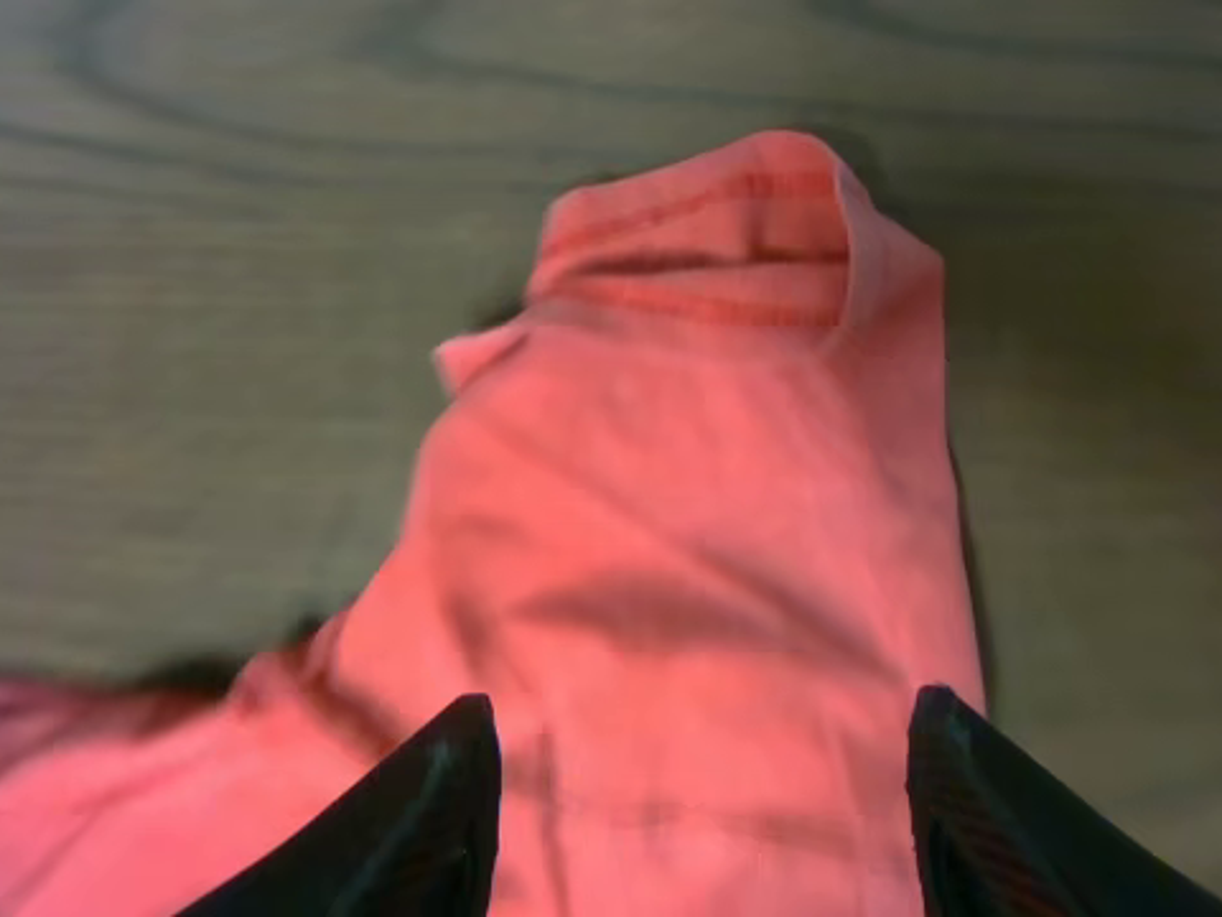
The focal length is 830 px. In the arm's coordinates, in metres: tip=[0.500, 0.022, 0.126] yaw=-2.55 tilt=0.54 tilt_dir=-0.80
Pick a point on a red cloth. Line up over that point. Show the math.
Red cloth: pixel (673, 571)
Where the gripper would land: (752, 633)
Offset right in the picture ≈ -0.022 m
Offset up in the picture ≈ 0.016 m
Picture right, in the arm's axes = (cos(yaw), sin(yaw)) = (cos(-2.55), sin(-2.55)) = (-0.830, -0.558)
Picture up, in the arm's axes = (-sin(yaw), cos(yaw)) = (0.558, -0.830)
Move = offset right × picture right + offset up × picture up = -0.022 × (-0.830, -0.558) + 0.016 × (0.558, -0.830) = (0.027, -0.001) m
Target = tip + move = (0.500, 0.022) + (0.027, -0.001) = (0.527, 0.021) m
Length of the move = √(0.027² + (-0.001)²) = 0.027 m
Lined up before the move (within 0.02 m)? 0.027 ≥ 0.02, so no
